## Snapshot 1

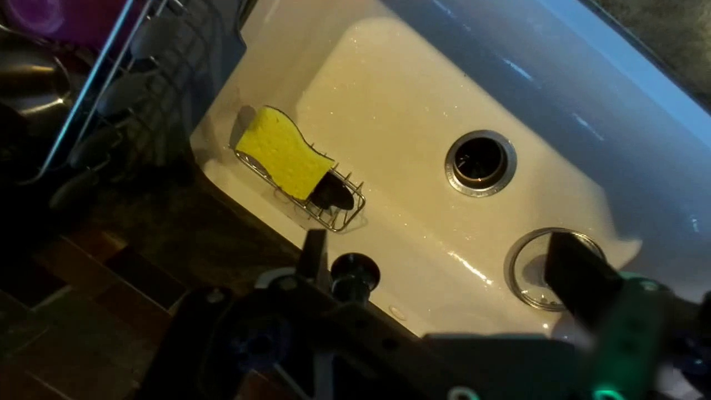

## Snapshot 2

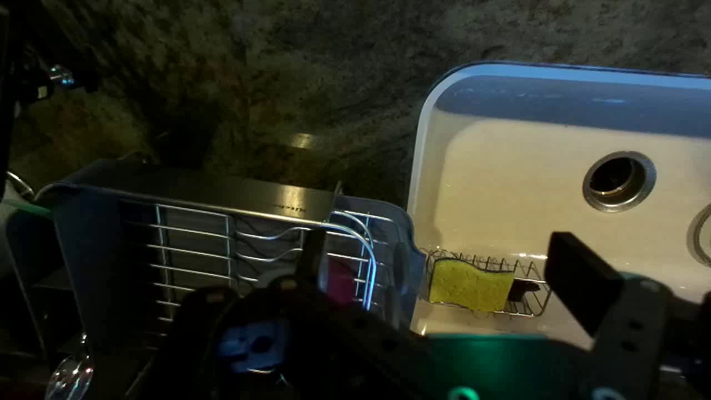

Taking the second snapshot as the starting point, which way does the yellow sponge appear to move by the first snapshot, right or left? Left
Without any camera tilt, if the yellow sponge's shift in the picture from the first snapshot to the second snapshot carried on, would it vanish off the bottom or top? Bottom
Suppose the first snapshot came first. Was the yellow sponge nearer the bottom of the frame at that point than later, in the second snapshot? No
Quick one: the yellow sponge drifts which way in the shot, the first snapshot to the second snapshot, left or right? Right
